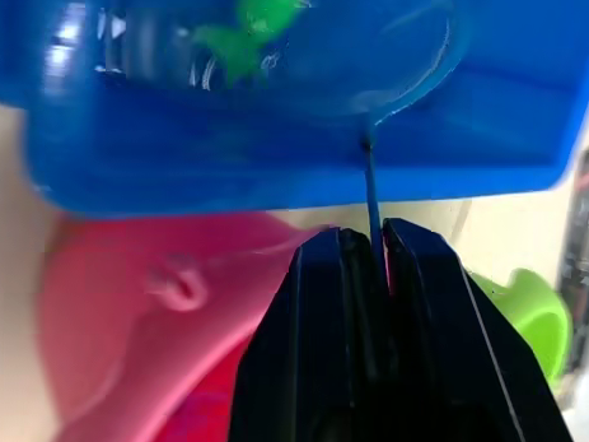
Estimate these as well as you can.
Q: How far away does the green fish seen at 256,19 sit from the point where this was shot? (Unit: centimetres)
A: 15.4
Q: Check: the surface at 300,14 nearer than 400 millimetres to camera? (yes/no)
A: Yes
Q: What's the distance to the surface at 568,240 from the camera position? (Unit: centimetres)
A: 44.7
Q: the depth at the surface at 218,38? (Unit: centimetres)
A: 15.4
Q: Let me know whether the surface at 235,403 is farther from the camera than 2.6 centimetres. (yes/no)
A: Yes
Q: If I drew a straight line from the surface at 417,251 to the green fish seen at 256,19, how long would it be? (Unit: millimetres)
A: 109
